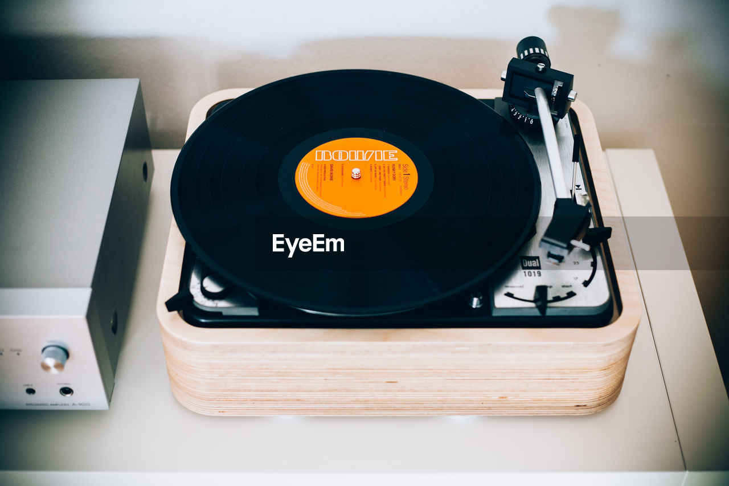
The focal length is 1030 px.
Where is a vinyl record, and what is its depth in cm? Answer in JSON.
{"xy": [355, 192], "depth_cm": 84.8}
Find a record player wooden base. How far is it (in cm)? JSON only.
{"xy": [401, 352], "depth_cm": 77.9}
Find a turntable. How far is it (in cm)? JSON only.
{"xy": [398, 249], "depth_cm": 79.2}
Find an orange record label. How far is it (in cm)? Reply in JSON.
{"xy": [356, 177], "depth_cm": 85.6}
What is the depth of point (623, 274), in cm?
81.7
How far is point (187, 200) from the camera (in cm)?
82.3
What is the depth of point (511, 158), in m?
0.85
